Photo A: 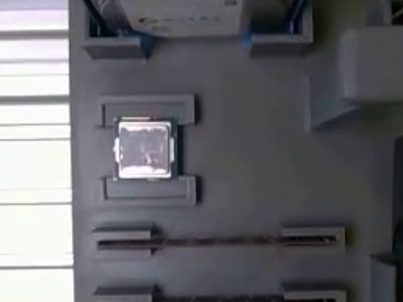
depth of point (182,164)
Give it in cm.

36.9

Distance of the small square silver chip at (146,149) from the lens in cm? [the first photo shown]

35.8

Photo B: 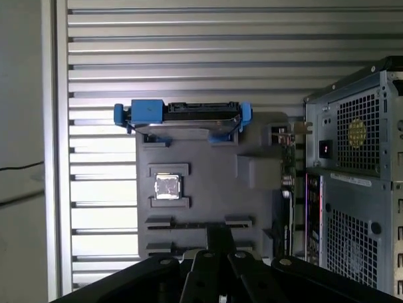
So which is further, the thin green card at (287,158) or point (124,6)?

point (124,6)

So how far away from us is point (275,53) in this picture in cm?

38.1

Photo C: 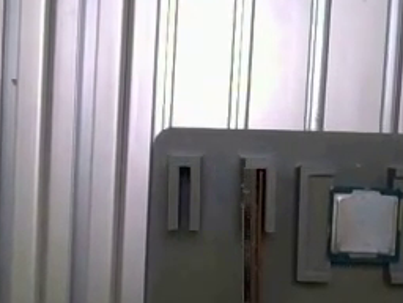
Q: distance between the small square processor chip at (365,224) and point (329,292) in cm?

4.0

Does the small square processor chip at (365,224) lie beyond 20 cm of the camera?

yes

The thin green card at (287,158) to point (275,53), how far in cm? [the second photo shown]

16.5

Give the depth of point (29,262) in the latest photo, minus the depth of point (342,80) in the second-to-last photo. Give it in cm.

4.2

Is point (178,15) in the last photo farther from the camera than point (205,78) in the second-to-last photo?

no

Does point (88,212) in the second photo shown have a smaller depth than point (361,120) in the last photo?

no

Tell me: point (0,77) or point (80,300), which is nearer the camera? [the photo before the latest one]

point (80,300)

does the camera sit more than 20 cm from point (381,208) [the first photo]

yes

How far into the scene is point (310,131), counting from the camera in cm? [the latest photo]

31.7

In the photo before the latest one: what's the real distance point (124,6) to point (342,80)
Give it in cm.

31.0

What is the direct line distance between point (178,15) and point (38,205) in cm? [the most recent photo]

12.1

